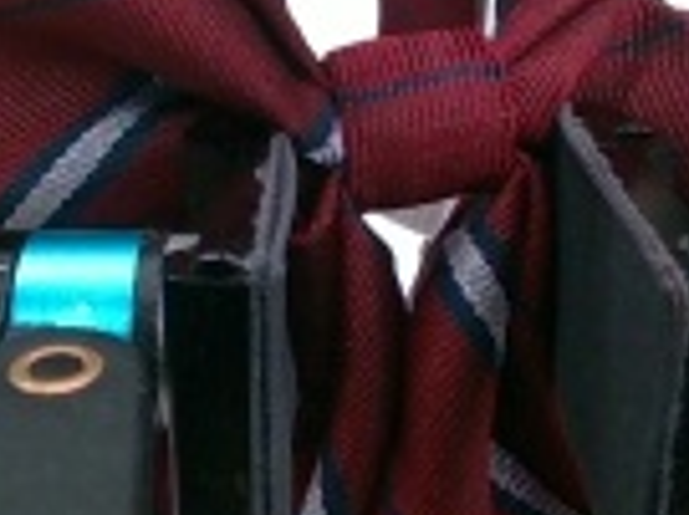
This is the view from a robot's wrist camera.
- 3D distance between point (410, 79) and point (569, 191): 15 millimetres
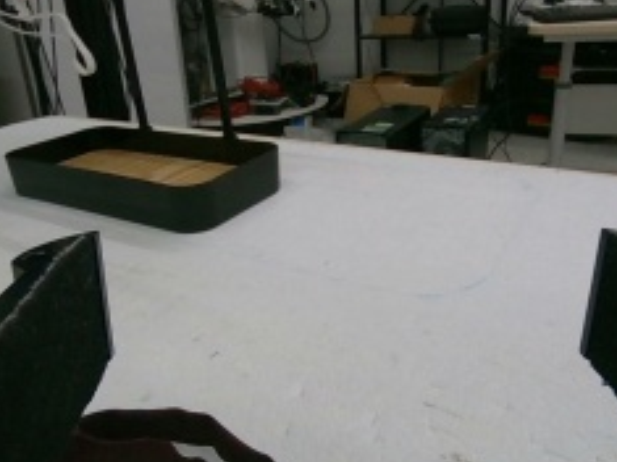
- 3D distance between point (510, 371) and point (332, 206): 182 millimetres
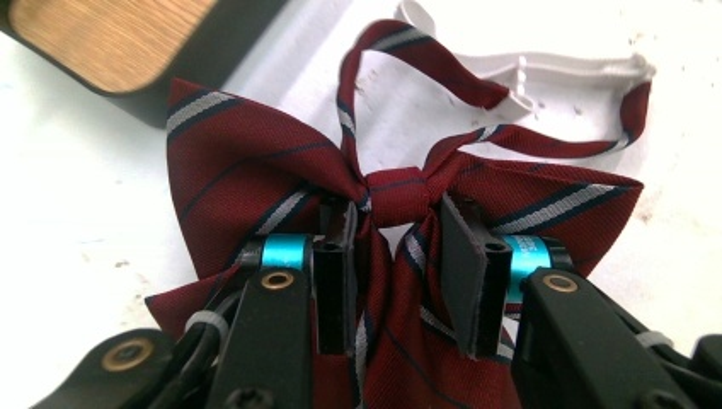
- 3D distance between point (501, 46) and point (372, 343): 130 millimetres
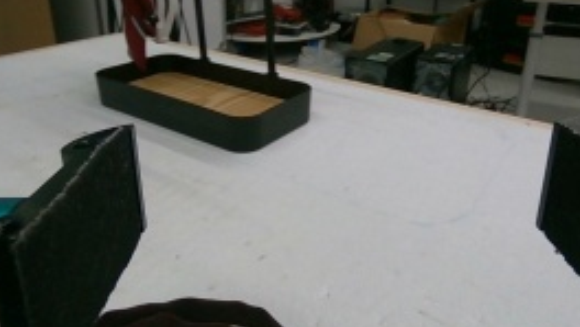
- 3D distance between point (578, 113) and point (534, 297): 2318 millimetres
